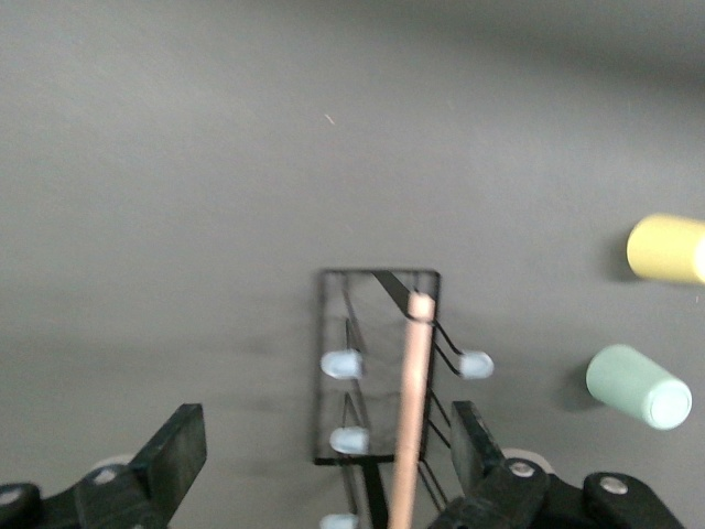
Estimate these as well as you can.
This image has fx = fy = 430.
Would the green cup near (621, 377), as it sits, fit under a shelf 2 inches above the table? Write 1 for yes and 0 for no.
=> 0
